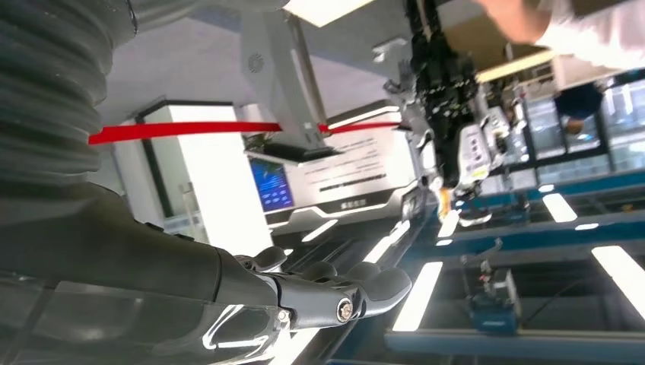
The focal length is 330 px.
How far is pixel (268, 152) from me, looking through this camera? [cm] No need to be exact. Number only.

152

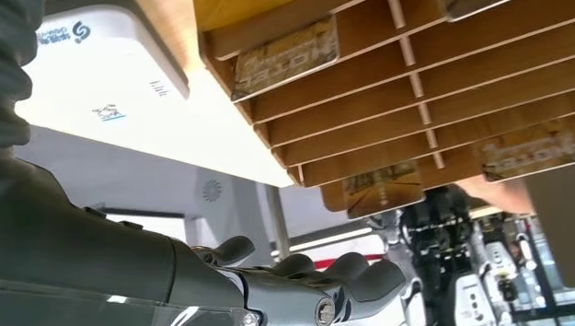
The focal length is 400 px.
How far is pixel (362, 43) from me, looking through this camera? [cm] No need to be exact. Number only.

20

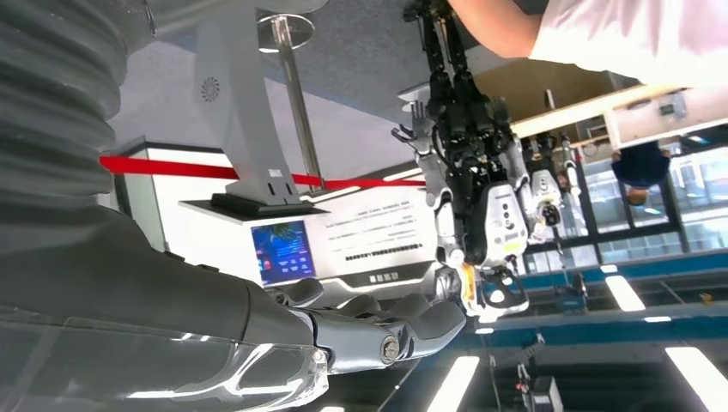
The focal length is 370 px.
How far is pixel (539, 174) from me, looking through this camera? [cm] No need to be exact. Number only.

405

